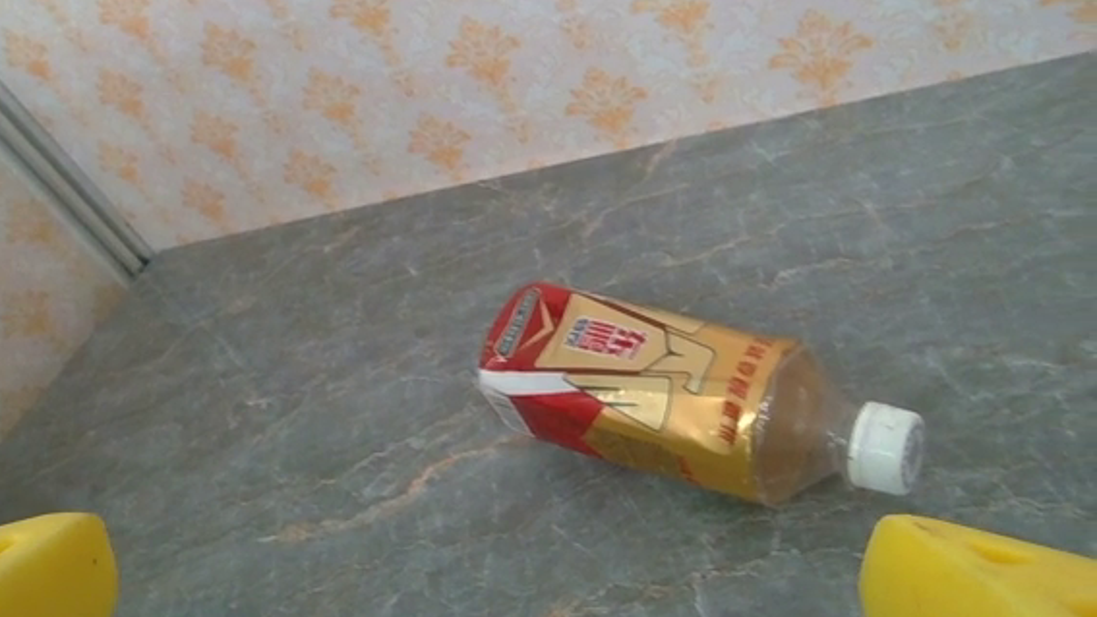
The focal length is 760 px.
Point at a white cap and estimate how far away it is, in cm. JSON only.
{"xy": [889, 436], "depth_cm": 25.6}
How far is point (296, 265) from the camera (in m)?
0.640
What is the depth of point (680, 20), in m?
0.482
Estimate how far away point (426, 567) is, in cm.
35.6
